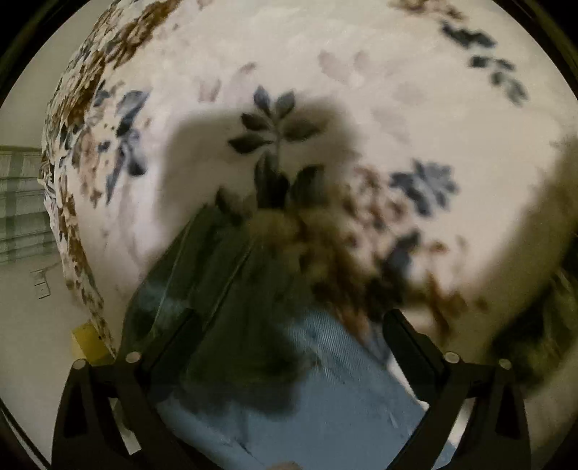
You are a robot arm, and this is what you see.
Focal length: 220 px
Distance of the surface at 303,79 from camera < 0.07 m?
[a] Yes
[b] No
b

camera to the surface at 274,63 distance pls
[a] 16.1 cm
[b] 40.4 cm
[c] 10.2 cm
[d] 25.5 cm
a

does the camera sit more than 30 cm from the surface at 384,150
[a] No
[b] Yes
a

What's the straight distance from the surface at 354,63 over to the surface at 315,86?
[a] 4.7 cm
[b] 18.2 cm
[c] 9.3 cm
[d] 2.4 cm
a

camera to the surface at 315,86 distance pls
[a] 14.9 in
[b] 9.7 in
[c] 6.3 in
c

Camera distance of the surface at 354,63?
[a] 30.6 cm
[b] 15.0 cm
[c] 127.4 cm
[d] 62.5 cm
b

